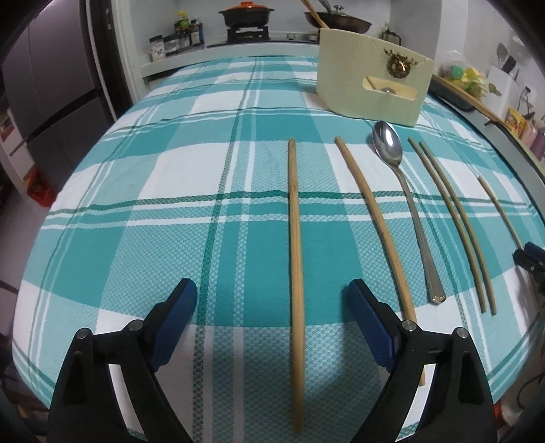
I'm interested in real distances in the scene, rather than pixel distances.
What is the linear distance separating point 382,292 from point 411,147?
210 millimetres

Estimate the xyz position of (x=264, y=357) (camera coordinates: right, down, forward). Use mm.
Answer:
(-3, 67, 92)

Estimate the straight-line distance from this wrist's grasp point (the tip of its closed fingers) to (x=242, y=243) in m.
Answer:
0.029

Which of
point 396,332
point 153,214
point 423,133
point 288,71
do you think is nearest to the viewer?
point 396,332

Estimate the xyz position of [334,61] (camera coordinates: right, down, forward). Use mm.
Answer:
(84, -215, 204)

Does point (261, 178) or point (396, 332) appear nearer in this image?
point (396, 332)

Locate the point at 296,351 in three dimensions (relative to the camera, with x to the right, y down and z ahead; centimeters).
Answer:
(1.3, 6.3, 9.2)

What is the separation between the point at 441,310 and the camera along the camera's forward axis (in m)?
0.097

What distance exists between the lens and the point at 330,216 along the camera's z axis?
146 millimetres

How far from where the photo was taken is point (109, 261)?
12.3 cm

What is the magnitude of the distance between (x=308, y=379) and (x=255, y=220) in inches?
4.12

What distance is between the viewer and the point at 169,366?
0.086 metres

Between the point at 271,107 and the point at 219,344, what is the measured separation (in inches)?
11.12

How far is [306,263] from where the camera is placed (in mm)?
125

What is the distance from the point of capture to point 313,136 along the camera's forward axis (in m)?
0.212

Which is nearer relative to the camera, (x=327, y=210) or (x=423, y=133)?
(x=327, y=210)

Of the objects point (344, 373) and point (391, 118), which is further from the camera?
point (391, 118)

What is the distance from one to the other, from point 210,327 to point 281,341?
3.9 centimetres

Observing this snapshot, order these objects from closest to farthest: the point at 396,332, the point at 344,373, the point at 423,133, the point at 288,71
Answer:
the point at 396,332, the point at 344,373, the point at 423,133, the point at 288,71

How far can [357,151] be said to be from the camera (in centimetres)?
19.6

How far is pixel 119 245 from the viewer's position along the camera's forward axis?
132 millimetres

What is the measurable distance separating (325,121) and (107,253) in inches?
10.75

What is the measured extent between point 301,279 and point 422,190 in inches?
6.08

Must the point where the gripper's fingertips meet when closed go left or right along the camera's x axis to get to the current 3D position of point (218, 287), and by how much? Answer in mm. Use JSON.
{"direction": "left", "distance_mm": 30}

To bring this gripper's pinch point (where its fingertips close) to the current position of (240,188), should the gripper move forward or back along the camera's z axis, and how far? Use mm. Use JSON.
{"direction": "forward", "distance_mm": 32}

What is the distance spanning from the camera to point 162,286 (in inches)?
4.51

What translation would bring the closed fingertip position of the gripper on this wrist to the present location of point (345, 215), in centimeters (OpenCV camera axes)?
(5.5, -4.2, 1.6)
